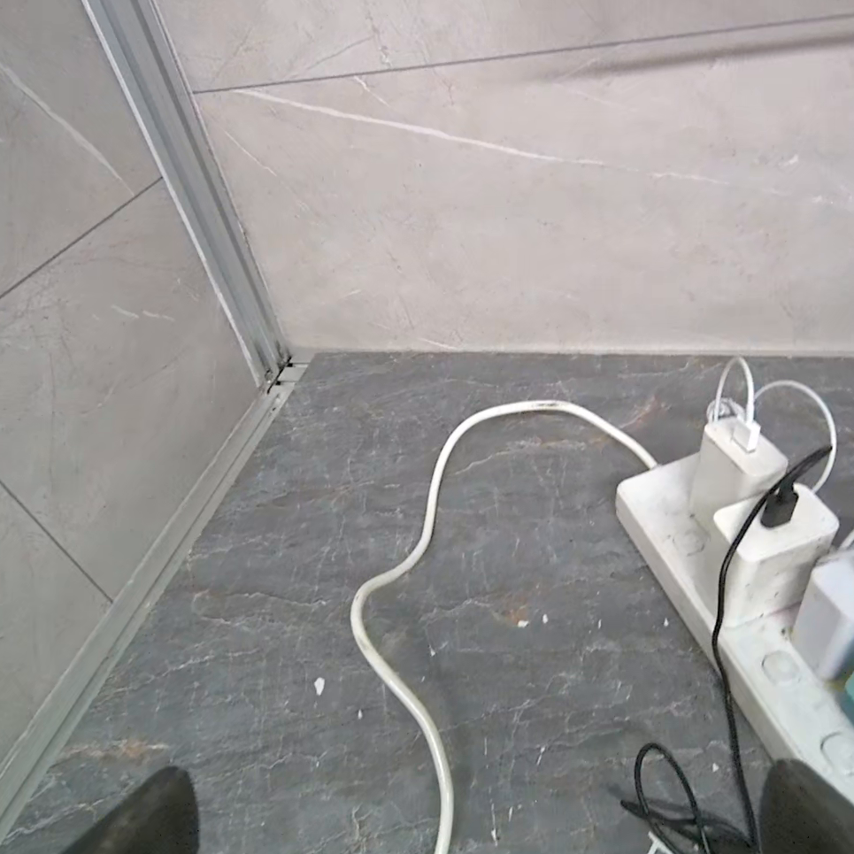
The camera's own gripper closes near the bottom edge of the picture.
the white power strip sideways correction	Right by 15.6 cm.
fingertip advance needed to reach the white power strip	14.4 cm.
